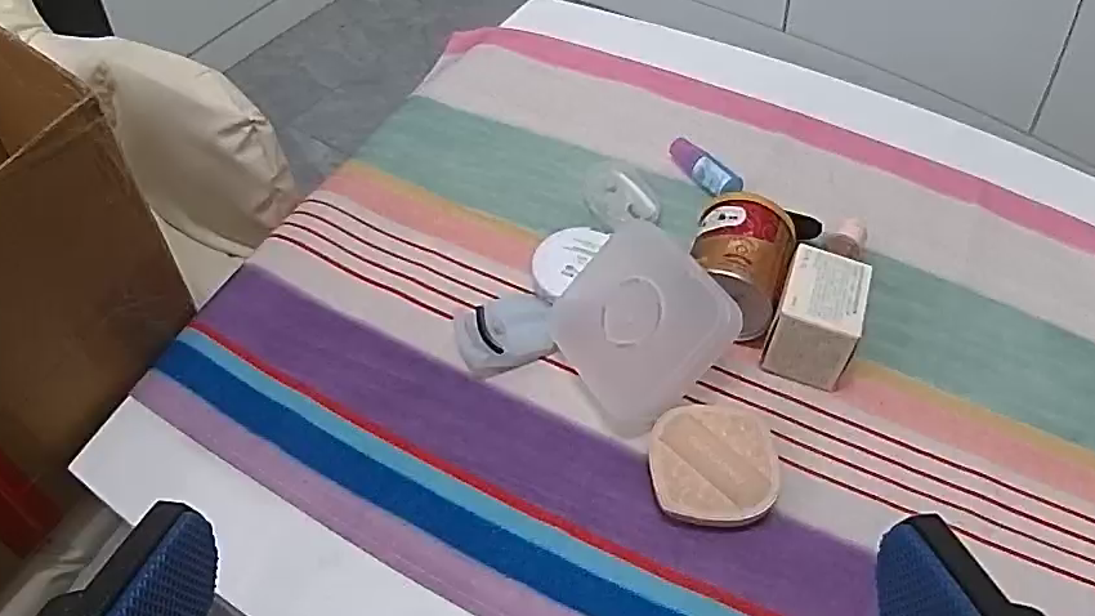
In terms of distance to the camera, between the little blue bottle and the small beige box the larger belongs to the little blue bottle.
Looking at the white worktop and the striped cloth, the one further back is the striped cloth.
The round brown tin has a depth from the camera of 40.4 cm.
